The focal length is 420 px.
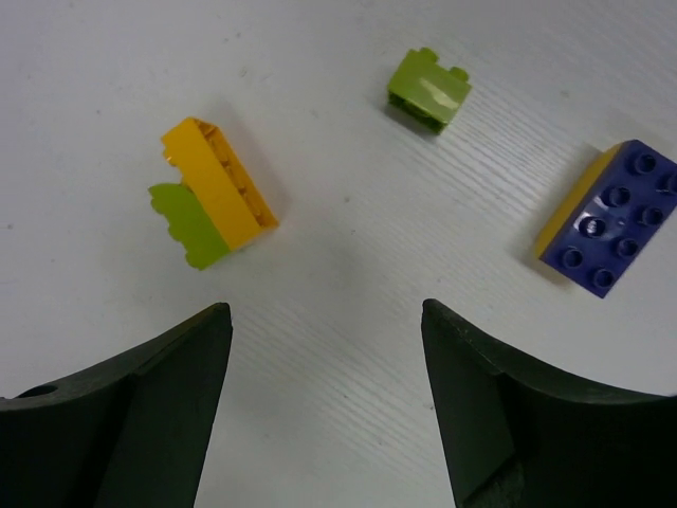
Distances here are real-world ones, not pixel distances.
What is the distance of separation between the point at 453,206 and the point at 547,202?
4.6cm

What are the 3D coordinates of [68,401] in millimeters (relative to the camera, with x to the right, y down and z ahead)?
(-44, 23, 66)

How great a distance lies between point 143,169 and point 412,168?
5.80 inches

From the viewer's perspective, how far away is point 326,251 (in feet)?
0.74

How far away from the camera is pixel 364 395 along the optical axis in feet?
0.77

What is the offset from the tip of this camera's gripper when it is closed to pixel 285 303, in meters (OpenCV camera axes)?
(-0.026, 0.006, 0.084)

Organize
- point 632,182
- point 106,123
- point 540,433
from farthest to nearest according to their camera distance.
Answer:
point 106,123
point 632,182
point 540,433

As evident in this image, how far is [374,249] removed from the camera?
0.22 m

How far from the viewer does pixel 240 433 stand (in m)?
0.25

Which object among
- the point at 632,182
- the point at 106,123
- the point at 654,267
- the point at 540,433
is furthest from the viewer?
the point at 106,123

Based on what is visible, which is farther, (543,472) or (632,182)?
(632,182)

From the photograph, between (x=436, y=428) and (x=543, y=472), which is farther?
(x=436, y=428)

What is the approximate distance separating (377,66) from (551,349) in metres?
0.17

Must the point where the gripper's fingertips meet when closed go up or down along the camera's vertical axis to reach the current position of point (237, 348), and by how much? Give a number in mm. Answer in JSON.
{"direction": "down", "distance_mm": 34}

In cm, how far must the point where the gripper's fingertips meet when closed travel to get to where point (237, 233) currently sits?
7.2

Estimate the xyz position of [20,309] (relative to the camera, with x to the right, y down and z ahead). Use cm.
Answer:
(-19.8, 3.3, 25.6)

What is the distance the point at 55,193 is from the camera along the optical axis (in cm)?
24.0

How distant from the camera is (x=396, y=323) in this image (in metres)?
0.23

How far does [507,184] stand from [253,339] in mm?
160

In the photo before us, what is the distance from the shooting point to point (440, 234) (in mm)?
216

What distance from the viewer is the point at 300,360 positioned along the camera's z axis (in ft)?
0.78

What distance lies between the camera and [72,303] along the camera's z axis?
250mm

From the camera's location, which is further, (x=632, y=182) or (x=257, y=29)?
(x=257, y=29)

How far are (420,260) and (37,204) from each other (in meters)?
0.22

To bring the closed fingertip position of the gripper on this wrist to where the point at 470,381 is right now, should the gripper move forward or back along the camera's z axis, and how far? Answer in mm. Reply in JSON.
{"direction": "back", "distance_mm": 54}

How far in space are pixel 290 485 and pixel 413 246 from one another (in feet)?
0.53

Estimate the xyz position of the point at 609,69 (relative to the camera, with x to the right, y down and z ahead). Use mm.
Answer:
(127, -88, 194)
